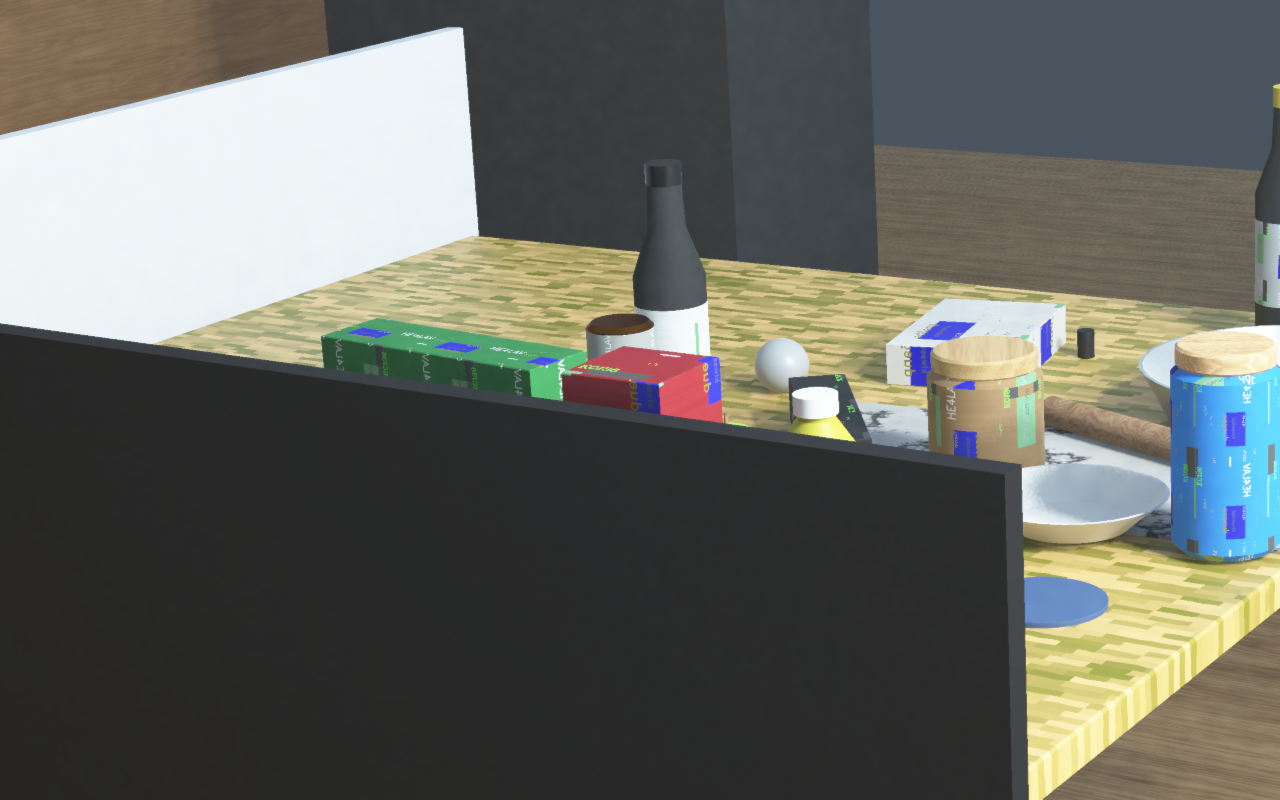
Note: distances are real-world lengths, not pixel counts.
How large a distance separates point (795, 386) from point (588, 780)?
59.5 cm

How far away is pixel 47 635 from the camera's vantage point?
201.0cm

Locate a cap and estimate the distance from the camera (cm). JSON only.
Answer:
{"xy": [1085, 343], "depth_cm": 242.7}

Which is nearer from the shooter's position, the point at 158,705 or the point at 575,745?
the point at 575,745

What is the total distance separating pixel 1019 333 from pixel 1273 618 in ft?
5.29

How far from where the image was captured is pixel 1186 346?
188.5cm

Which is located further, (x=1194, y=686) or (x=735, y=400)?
(x=1194, y=686)

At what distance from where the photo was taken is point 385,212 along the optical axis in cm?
295.1

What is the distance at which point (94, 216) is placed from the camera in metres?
2.60

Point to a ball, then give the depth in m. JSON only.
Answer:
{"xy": [780, 363], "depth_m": 2.357}

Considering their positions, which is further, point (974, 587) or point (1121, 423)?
point (1121, 423)

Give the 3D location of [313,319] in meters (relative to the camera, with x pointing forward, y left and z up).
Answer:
(2.742, 0.326, 0.080)

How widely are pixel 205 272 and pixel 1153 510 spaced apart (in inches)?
45.03

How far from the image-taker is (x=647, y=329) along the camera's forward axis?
210.3 centimetres

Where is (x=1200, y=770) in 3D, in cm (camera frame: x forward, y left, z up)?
(337.4, -68.9, -45.6)

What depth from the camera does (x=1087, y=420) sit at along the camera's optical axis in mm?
2177

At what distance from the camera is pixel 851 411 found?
2172mm

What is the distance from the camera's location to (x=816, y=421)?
1.79m

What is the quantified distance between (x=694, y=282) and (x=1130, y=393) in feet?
1.29
